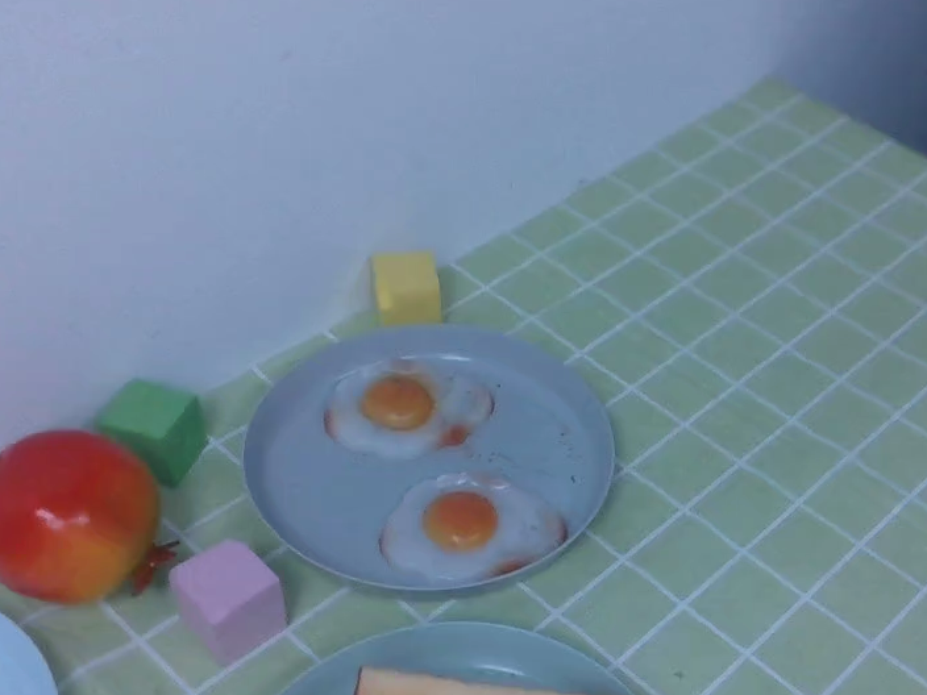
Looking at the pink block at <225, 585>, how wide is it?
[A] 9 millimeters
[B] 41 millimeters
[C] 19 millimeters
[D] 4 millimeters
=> B
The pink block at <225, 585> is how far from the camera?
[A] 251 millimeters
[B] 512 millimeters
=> B
